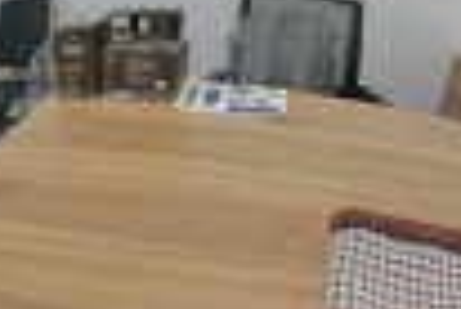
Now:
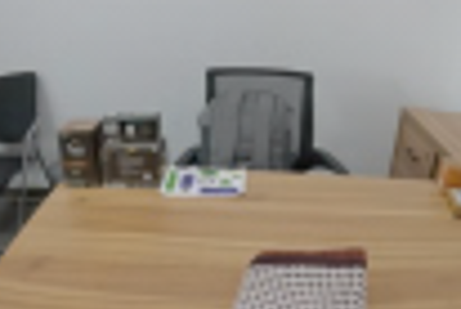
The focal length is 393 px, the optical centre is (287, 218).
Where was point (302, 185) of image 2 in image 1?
[356, 114]
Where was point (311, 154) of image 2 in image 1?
[355, 89]
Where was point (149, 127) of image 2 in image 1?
[169, 24]
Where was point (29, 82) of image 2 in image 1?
[41, 3]
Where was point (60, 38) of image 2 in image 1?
out of view
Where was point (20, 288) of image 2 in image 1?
out of view
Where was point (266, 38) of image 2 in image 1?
out of view
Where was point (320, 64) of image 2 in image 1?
out of view
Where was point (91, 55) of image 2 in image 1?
out of view
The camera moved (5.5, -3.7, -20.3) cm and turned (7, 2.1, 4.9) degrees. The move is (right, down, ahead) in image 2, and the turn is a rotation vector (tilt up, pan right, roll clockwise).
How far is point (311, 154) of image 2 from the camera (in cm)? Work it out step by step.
In image 1: (355, 89)
Lens distortion: too large to triangulate
Estimated depth ≈ 148.2 cm
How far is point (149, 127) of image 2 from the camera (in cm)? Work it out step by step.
In image 1: (169, 24)
Lens distortion: too large to triangulate
Estimated depth ≈ 80.4 cm
